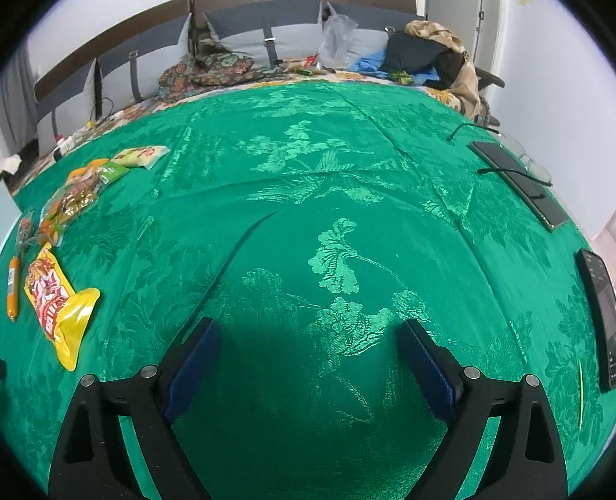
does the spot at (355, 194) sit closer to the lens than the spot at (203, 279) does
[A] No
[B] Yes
A
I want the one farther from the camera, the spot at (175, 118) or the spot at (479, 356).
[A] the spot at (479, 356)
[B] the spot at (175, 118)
B
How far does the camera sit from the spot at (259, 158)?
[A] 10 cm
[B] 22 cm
B
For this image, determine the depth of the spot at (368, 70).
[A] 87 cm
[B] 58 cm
A
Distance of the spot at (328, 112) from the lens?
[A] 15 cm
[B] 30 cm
B
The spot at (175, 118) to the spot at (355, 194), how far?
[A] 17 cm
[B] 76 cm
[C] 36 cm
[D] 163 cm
C
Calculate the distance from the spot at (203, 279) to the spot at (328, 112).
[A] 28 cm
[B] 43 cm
A
